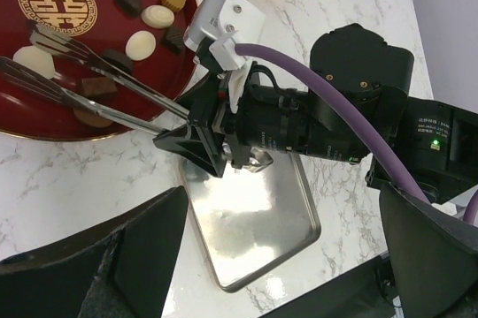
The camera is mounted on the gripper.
1. Say the gold round emblem is blown leftward. Does it drift toward the middle or the edge of the image?
The edge
2. Does a leftward nudge carry the gold round emblem away from the centre or toward the centre of the image?
Away from the centre
